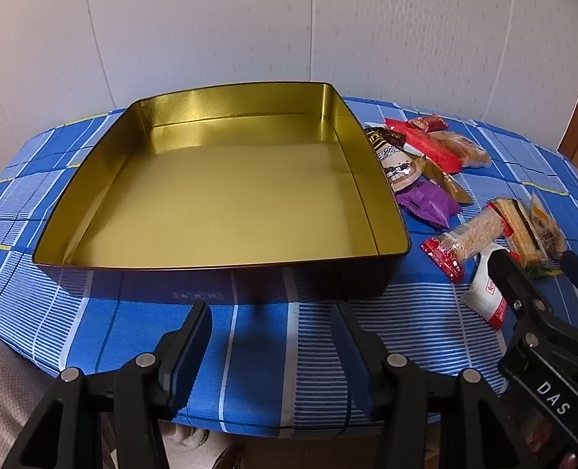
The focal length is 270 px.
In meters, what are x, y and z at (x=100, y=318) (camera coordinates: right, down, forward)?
(-0.146, 0.066, 0.165)

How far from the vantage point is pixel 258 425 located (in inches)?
5.20

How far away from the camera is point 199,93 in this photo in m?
0.31

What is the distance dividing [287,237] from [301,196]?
0.05 metres

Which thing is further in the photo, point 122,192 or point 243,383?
point 122,192

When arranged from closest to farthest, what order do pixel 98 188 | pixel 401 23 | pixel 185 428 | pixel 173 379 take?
1. pixel 173 379
2. pixel 98 188
3. pixel 401 23
4. pixel 185 428

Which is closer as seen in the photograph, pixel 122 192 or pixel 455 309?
pixel 455 309

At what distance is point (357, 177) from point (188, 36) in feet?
1.22

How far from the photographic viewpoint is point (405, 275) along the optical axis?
0.20 metres

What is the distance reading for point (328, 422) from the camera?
13.3cm

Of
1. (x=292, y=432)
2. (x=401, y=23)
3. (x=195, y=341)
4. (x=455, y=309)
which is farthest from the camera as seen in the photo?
(x=401, y=23)

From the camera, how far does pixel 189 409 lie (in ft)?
0.44

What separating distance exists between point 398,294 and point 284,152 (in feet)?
0.64

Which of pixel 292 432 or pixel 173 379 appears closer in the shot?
pixel 173 379

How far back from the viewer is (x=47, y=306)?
6.43 inches

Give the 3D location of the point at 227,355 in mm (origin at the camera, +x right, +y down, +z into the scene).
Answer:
(-38, 78, 158)

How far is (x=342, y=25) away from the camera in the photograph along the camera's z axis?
1.107ft

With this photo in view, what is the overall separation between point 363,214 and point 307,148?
113 millimetres

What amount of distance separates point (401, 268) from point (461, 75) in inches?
17.82

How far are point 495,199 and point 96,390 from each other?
1.278 ft

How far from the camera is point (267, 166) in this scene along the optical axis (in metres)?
0.28

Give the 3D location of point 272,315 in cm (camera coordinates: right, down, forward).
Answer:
(-1.1, 5.5, 17.7)

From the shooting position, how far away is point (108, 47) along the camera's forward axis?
321mm
